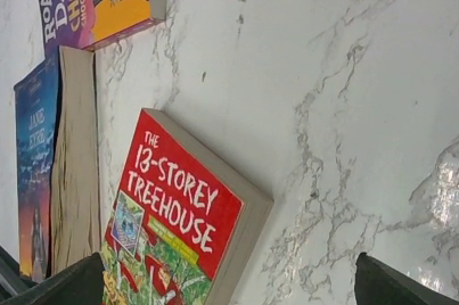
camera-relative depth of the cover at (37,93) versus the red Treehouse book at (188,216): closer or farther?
farther
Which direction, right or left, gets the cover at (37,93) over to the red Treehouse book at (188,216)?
right
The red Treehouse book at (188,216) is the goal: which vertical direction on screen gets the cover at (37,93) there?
down
